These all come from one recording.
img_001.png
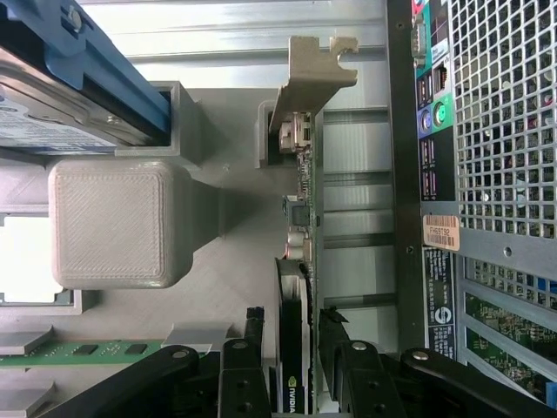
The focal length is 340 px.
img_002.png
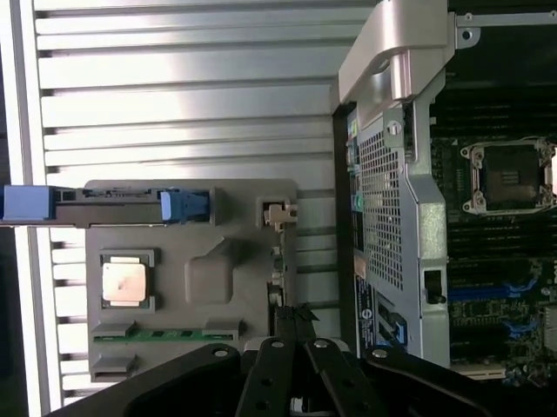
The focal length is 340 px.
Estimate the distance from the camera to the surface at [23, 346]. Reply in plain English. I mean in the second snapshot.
Around 0.364 metres.
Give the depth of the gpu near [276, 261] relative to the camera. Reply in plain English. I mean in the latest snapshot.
It's 0.290 metres away.
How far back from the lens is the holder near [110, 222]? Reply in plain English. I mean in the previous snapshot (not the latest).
The depth is 0.072 metres.
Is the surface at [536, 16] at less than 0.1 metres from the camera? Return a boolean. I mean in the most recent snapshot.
false
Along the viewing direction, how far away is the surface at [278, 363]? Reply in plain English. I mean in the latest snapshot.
Maybe 0.093 metres.
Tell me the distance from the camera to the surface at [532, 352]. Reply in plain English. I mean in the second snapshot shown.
I'd say 0.355 metres.
